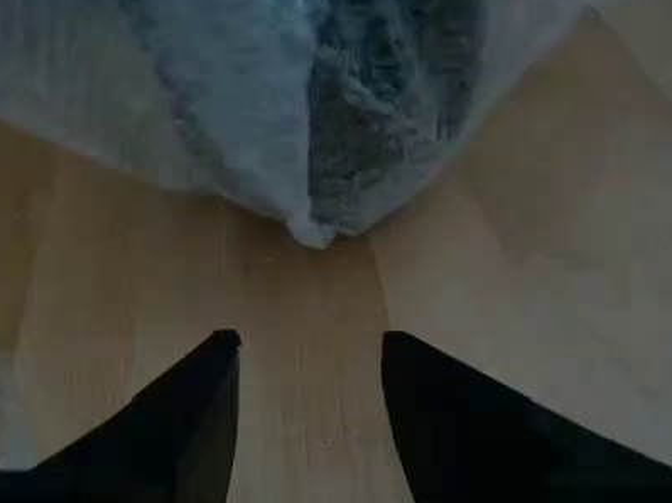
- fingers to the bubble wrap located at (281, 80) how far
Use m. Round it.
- From the fingertips, the distance to the bubble wrap located at (281, 80) comes to 0.06 m.
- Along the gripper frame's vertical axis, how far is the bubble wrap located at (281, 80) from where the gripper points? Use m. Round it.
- The gripper's vertical error to the bubble wrap located at (281, 80), expressed in its own frame, is 0.05 m up.
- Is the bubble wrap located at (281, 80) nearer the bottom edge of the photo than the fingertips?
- No.
